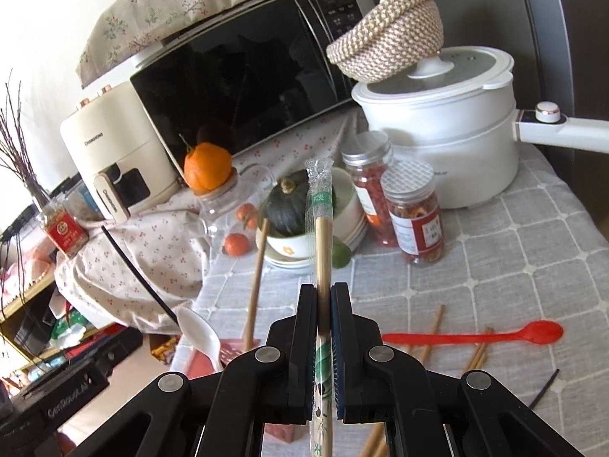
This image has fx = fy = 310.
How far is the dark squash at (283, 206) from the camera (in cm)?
42.4
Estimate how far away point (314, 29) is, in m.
0.504
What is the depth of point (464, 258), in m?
0.343
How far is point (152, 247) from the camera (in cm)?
59.7
